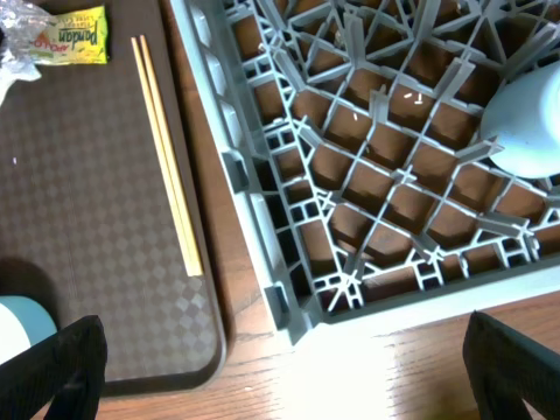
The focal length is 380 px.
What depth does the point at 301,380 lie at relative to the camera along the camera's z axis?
35.0 cm

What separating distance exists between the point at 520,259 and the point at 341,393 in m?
0.191

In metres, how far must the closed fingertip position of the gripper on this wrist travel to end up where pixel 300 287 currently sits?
0.232

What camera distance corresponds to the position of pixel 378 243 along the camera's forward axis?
32.3 cm

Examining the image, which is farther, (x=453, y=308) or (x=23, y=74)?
(x=23, y=74)

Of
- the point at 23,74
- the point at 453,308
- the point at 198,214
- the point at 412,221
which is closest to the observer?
the point at 453,308

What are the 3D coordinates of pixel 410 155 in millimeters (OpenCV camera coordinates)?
(104, -43, 300)

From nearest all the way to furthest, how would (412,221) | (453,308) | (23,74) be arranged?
(453,308)
(412,221)
(23,74)

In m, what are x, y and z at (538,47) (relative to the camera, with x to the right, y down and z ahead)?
(0.161, -0.101, 0.229)

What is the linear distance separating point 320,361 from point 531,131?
0.251 m

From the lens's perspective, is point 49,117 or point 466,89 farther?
point 49,117

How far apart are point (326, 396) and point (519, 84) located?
295 mm

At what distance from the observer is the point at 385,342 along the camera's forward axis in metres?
0.331

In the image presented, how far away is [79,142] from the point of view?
39.2cm

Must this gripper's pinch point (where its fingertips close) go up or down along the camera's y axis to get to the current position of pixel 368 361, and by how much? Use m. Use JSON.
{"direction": "down", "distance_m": 0.100}

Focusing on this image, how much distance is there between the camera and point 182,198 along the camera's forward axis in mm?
363

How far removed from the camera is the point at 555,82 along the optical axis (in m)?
0.199

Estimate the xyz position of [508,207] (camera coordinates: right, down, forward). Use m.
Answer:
(0.181, -0.002, 0.295)

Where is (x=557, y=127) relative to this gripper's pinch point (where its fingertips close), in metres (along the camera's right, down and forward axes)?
(0.148, -0.079, 0.104)

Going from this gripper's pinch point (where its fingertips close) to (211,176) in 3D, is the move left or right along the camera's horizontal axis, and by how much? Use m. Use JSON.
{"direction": "left", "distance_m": 0.067}

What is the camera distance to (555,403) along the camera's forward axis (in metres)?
0.063

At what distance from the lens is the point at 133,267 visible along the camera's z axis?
1.255 feet

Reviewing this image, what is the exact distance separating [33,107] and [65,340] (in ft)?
1.357

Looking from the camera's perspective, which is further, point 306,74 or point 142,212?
point 142,212

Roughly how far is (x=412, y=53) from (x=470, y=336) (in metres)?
0.266

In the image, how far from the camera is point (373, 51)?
315 mm

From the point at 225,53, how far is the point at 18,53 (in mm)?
241
